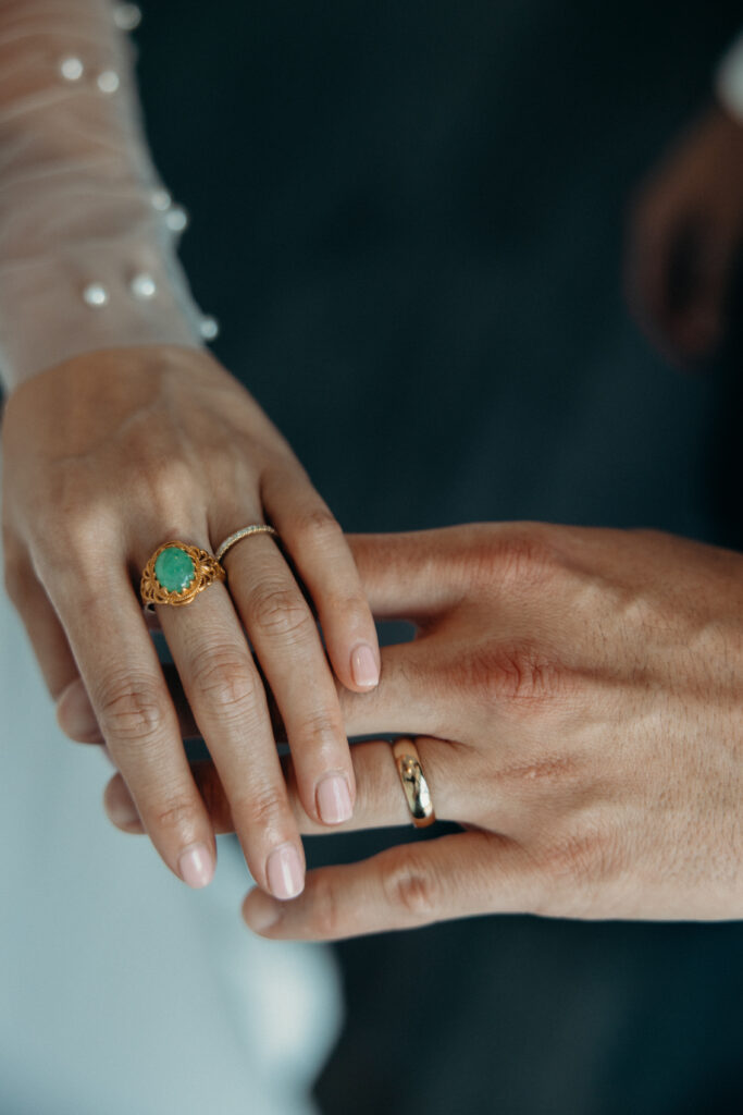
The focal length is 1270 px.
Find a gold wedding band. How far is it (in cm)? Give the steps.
Location: (413, 783)
Opposite edges: (401, 739), (425, 826)
Size in pixels = √((425 - 401)² + (826 - 739)²) = 90 px
True size ≈ 2.0 cm
Depth = focal length × true size / size in pixels = 1270 × 2.0 / 90 = 28.2 cm
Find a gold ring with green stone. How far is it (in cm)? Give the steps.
Location: (177, 574)
Opposite edges: (139, 590), (215, 559)
Size in pixels = √((215 - 139)² + (590 - 559)²) = 82 px
True size ≈ 1.8 cm
Depth = focal length × true size / size in pixels = 1270 × 1.8 / 82 = 27.9 cm
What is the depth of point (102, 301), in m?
0.332
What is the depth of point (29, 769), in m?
0.355
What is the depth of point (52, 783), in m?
0.358
